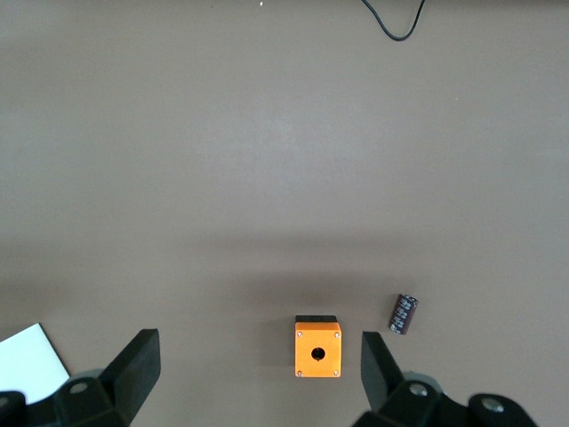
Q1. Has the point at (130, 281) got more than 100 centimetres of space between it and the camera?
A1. Nope.

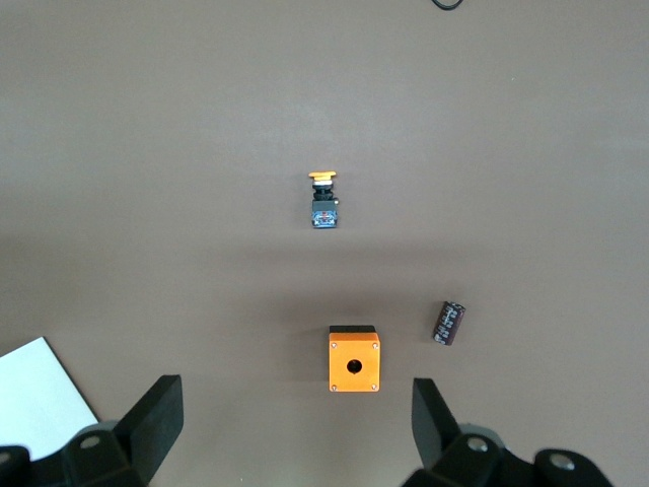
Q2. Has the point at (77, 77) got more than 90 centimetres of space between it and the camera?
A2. Nope.

